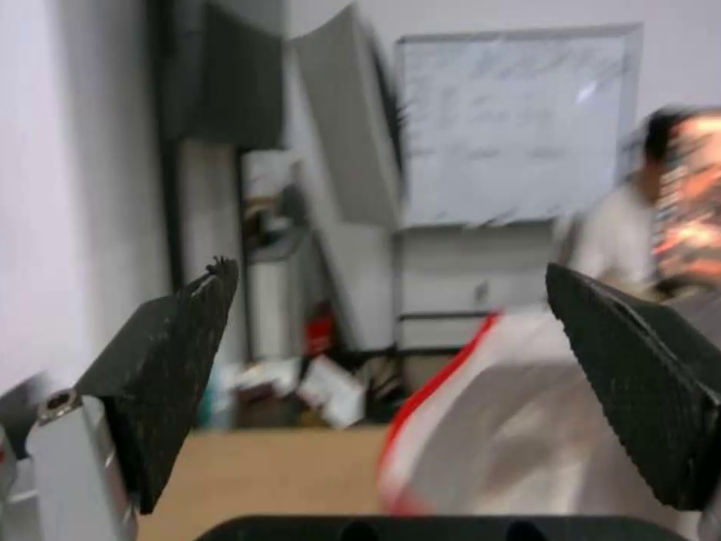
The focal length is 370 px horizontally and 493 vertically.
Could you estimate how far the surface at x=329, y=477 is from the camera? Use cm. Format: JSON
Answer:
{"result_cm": 59.3}
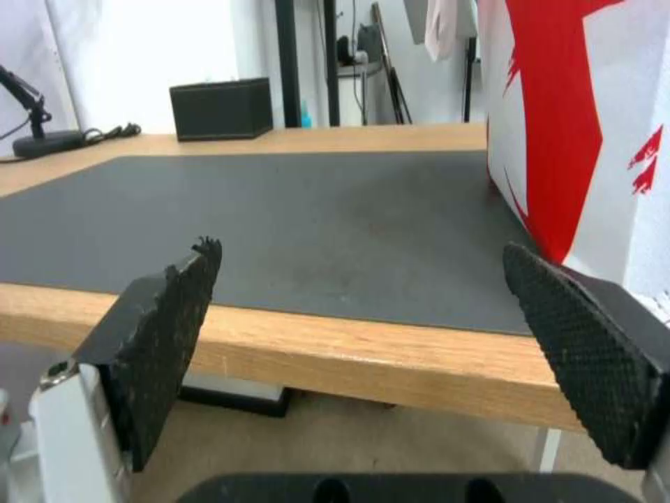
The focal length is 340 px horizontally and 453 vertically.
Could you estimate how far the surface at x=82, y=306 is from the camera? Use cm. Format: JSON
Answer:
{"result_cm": 29.2}
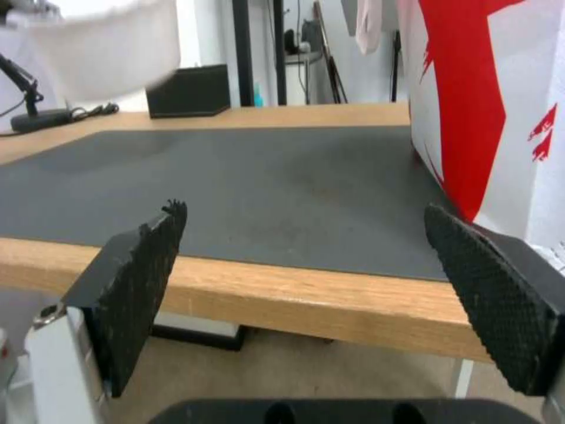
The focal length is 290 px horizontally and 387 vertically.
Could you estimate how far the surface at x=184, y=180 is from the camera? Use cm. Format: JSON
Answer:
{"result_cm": 41.3}
